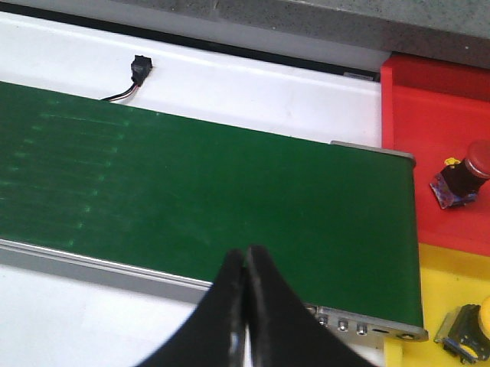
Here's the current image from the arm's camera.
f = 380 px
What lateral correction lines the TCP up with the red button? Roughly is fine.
Roughly 8 inches to the right.

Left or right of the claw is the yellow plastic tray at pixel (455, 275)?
The answer is right.

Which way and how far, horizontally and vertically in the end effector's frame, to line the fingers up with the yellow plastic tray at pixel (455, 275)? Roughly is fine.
Move 8 inches to the right and 6 inches down.

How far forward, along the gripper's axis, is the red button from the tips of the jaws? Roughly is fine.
Close to 9 inches.

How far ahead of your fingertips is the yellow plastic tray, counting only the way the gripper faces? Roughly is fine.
Approx. 8 inches.

